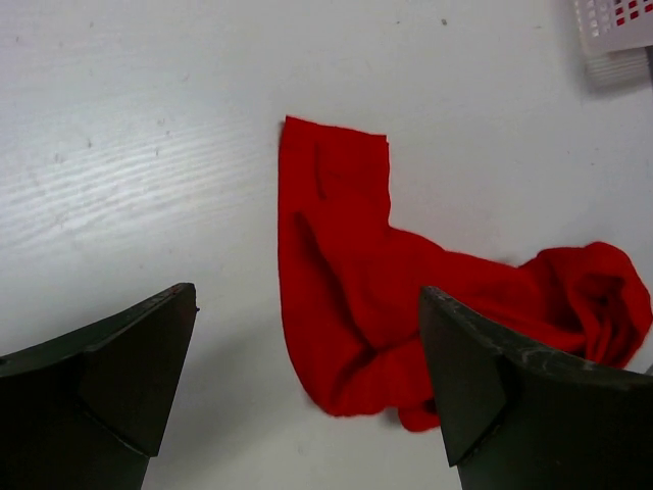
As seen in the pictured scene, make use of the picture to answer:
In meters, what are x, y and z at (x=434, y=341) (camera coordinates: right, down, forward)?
(0.037, 0.030, 0.128)

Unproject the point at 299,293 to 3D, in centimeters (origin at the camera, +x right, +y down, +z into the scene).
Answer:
(-1.3, 3.0, 27.5)

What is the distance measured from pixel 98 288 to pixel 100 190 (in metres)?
0.055

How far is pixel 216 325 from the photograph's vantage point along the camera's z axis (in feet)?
0.834

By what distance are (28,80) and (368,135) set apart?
0.210 metres

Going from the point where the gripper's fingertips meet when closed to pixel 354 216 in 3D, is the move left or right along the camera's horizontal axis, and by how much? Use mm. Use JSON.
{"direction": "right", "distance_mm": 30}

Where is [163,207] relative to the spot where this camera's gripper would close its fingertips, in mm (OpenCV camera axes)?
(-87, -41, 90)

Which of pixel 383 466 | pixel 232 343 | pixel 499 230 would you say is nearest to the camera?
pixel 232 343

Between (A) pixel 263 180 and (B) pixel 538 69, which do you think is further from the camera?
(B) pixel 538 69

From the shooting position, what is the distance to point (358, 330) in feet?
0.940

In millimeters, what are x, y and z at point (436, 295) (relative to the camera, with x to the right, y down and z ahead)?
(38, 15, 131)

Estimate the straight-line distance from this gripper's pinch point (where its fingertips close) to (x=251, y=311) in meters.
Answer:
0.125

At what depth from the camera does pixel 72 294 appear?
21.6 cm

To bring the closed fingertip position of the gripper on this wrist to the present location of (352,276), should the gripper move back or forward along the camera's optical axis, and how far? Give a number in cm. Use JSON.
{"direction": "forward", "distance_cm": 11.8}

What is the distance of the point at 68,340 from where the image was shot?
0.304 feet

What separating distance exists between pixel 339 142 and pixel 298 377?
0.553ft

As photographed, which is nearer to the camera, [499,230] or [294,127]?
[294,127]

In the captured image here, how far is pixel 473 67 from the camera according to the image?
37.1cm

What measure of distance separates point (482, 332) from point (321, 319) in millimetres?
189

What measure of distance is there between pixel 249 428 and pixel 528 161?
14.38 inches

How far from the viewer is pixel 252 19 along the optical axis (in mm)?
266

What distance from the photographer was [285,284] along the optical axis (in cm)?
27.4

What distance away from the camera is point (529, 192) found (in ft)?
1.349

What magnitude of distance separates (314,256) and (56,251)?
15.2cm

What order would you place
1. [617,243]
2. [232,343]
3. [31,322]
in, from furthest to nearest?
[617,243] > [232,343] > [31,322]

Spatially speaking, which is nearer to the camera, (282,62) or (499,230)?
(282,62)

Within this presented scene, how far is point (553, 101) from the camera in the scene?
1.421ft
